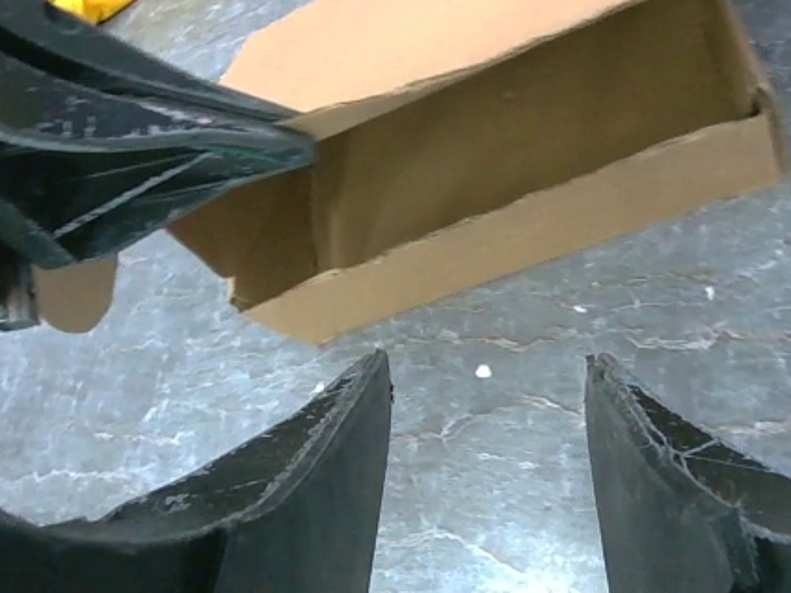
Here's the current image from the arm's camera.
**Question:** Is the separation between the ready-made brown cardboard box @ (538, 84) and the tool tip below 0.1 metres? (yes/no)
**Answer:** No

